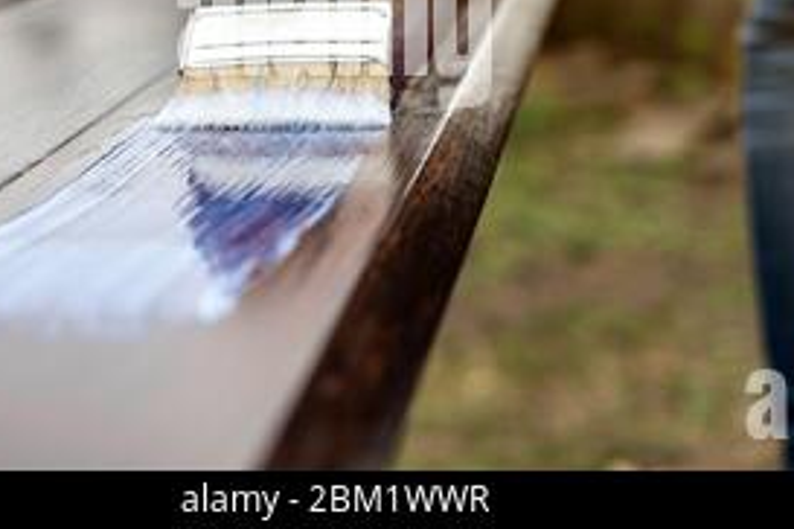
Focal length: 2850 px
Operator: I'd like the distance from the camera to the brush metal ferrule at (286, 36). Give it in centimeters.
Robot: 137.4
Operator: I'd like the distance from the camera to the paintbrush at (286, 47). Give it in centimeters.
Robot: 136.1
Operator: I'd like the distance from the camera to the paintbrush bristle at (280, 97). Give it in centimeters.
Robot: 134.3
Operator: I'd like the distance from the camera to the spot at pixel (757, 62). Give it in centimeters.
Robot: 194.7
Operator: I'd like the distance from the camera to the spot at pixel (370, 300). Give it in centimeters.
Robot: 110.3
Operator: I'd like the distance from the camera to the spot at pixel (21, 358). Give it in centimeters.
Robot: 106.5
